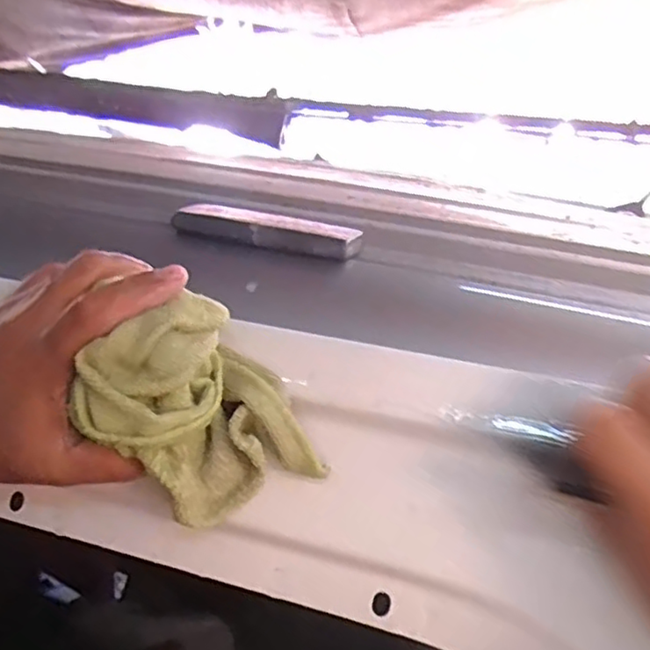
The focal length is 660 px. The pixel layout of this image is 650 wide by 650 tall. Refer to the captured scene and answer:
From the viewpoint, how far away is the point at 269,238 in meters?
0.477

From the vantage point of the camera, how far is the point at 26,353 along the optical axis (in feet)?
1.040

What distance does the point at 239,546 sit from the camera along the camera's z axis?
33.2 centimetres

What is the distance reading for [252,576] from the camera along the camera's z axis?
33.0 centimetres

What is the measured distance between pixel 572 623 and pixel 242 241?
12.54 inches

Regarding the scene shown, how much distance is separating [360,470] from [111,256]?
164 millimetres

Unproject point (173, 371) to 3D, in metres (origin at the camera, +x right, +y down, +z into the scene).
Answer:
(-0.068, 0.021, 0.292)

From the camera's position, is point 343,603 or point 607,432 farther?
point 343,603

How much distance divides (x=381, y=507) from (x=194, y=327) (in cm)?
12.4

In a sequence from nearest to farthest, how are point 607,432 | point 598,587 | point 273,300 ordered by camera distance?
1. point 607,432
2. point 598,587
3. point 273,300

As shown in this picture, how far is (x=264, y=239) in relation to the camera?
0.477 metres

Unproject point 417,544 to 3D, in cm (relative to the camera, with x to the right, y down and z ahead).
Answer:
(4.4, 10.4, 31.0)

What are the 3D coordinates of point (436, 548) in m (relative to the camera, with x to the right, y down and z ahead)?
(0.052, 0.104, 0.306)

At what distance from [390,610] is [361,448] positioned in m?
0.077

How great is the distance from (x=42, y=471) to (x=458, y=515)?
0.655ft

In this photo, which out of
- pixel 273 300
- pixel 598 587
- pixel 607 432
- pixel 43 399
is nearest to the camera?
pixel 607 432

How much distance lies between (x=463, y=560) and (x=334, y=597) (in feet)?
0.219

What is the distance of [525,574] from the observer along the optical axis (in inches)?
11.56

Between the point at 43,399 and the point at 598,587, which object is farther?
the point at 43,399

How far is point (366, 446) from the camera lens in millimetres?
318

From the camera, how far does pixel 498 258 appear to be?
0.513 m

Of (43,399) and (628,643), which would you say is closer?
(628,643)

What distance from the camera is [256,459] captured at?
1.036ft
